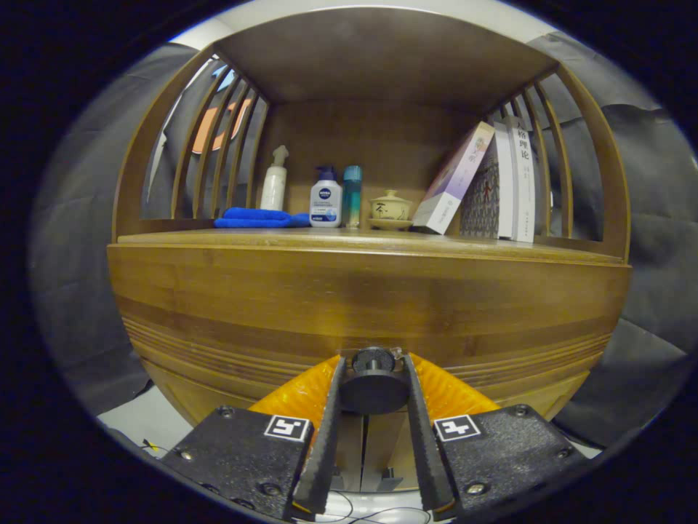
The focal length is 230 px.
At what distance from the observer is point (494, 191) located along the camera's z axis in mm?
317

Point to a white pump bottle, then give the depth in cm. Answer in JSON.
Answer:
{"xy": [326, 198], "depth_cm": 45.7}

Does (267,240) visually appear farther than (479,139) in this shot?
No

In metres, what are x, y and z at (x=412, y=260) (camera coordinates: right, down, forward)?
(0.035, -0.001, 0.127)

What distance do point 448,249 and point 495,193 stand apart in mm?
290

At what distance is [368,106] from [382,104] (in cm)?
3.9

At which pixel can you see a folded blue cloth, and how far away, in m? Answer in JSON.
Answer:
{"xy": [258, 217], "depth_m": 0.382}

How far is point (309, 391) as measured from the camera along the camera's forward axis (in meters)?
0.094

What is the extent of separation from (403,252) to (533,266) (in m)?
0.091

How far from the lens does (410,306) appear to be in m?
0.131

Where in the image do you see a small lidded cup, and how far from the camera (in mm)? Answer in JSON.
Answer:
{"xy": [391, 209], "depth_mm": 436}

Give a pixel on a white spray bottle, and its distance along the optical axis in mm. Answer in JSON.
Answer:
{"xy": [274, 180], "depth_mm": 474}

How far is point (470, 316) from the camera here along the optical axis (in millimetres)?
129

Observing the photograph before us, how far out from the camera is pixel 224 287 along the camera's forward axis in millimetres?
139

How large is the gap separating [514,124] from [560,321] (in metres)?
0.393

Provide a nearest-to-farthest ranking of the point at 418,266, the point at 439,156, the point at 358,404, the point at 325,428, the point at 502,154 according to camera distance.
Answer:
the point at 325,428, the point at 358,404, the point at 418,266, the point at 502,154, the point at 439,156

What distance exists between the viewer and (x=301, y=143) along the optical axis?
52.0cm

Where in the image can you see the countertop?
(371, 240)

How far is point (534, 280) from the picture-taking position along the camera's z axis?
121 mm

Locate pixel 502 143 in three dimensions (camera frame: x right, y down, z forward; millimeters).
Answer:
(255, -242, 287)

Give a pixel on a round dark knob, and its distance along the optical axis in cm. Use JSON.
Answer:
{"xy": [373, 385], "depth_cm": 10.1}

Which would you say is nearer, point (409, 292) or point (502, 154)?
point (409, 292)

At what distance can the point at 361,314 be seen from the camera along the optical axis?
0.134 m
